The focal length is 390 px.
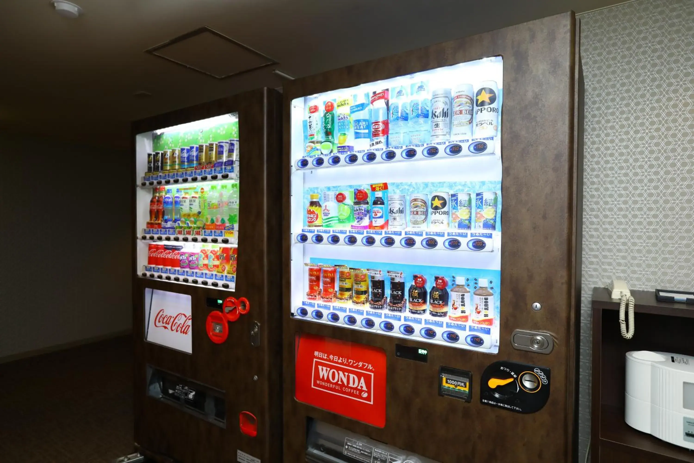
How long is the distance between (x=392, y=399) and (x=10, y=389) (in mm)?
4350

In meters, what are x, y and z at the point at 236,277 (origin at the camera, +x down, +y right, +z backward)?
(0.24, -0.58, -2.06)

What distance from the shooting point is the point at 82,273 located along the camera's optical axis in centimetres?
546

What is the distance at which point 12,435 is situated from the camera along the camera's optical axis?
308 cm

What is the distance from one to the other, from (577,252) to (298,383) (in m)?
1.33

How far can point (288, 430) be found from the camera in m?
1.90

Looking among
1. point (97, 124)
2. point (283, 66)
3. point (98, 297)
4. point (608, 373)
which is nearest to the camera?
point (608, 373)

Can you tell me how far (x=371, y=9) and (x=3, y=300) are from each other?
534 centimetres

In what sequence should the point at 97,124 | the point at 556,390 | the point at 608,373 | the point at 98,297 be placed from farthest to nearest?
the point at 98,297 > the point at 97,124 > the point at 608,373 > the point at 556,390

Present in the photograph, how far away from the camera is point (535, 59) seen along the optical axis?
1282 millimetres

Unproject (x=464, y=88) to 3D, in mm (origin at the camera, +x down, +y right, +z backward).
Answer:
(-536, 442, -1477)

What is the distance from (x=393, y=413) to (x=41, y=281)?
536 centimetres

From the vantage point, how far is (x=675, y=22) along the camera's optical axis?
1.73 meters

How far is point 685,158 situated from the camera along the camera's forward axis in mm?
1677

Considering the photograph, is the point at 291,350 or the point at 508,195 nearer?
the point at 508,195

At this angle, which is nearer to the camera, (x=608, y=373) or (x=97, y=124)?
(x=608, y=373)

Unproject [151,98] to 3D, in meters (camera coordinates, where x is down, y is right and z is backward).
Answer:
(-1.24, -1.81, -3.65)

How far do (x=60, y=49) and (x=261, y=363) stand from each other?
7.99 feet

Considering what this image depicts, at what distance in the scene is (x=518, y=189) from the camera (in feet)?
4.31

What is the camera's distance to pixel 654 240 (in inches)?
68.8

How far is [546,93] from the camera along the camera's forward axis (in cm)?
126

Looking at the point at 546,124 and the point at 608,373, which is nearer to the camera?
the point at 546,124

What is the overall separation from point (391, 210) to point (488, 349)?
651 mm
